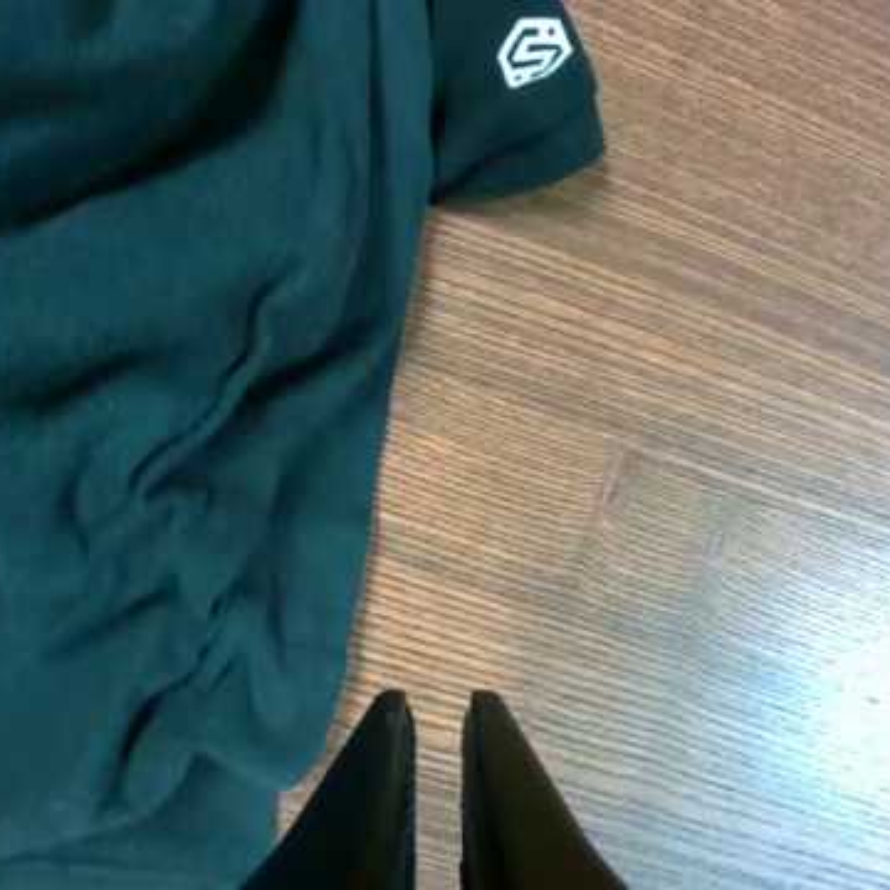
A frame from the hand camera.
L/R offset from the gripper to the small white logo near 535,50 (cm): 2.2 to the right
Wrist camera up/down from the gripper's centerline toward the small white logo near 535,50: up
the garment near 40,213 forward separation from the jaw tips along the tool axis (cm): 7.6
distance from camera to the small white logo near 535,50 (cm): 19.8
offset from gripper axis to the garment near 40,213 (cm): 7.2 to the left, 4.7 up
